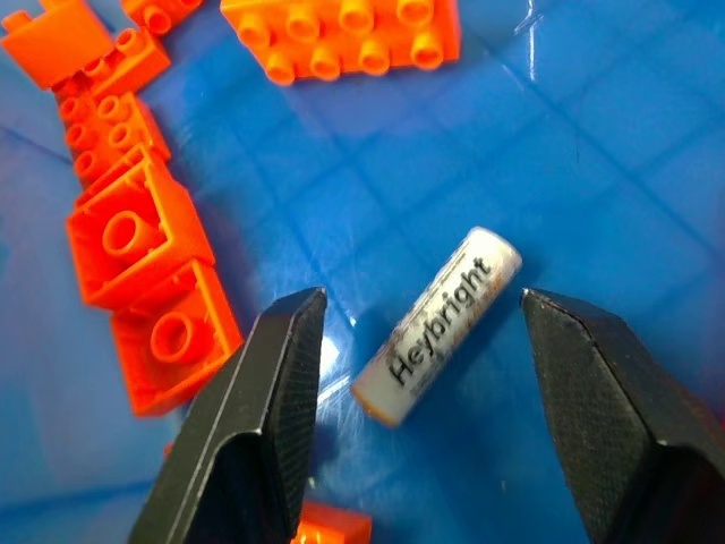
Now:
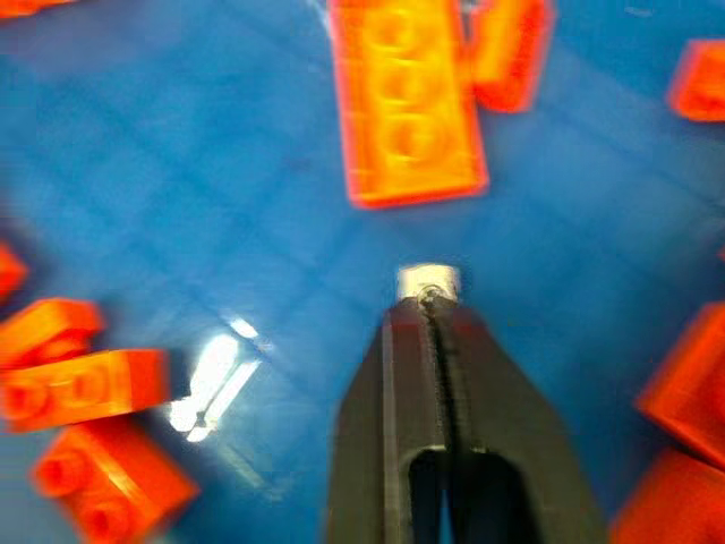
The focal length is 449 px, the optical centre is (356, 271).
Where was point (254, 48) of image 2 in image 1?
[557, 150]
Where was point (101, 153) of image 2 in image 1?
[350, 226]
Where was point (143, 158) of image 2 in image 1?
[394, 244]
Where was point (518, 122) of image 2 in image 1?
out of view
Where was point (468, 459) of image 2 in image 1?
on the gripper
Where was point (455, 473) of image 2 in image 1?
on the gripper
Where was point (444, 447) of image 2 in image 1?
on the gripper
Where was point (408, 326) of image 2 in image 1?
on the gripper
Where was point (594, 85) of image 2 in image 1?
out of view
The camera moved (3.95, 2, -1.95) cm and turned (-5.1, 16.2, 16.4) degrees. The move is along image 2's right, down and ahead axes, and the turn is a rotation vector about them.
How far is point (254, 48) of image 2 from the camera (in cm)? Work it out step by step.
Same point in image 1: (557, 150)
Lens distortion: small
Without the rotation = (557, 150) rotated by (5.1, -16.2, -16.4) degrees = (379, 84)
Parallax in x = 379 - 254 = 125 px
Pixels from centre = 379 - 356 = 23 px
Depth = (focal length * move right - pixels from centre * move ahead) / parallax = (449 * 3.95 - 23 * (-1.95)) / 125 = (1773.55 - (-44.85)) / 125 = 1818.4 / 125 = 14.5 cm
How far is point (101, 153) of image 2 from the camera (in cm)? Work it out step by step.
Same point in image 1: (350, 226)
Lens distortion: small
Without the rotation = (350, 226) rotated by (5.1, -16.2, -16.4) degrees = (200, 205)
Parallax in x = 200 - 101 = 99 px
Pixels from centre = 200 - 356 = -156 px
Depth = (focal length * move right - pixels from centre * move ahead) / parallax = (449 * 3.95 - (-156) * (-1.95)) / 99 = (1773.55 - 304.2) / 99 = 1469.35 / 99 = 14.8 cm
